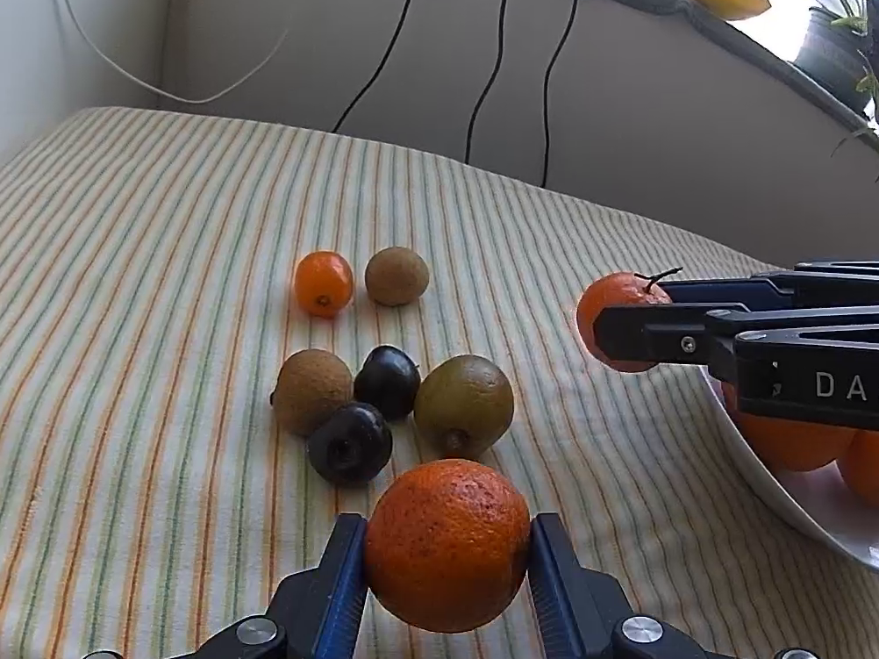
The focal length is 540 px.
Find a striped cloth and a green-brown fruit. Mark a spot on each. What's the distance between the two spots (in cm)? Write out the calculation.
Striped cloth: pixel (66, 351), depth ≈ 15.6 cm
Green-brown fruit: pixel (465, 402), depth ≈ 16.5 cm
Gap in the image plane ≈ 14.2 cm
Depth gap = 16.5 - 15.6 = 0.9 cm
Distance = √(gap in the image plane² + depth gap²) = √(14.2² + 0.9²) = 14.2 cm
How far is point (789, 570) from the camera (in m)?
0.18
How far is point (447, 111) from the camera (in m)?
0.45
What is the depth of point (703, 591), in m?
0.17
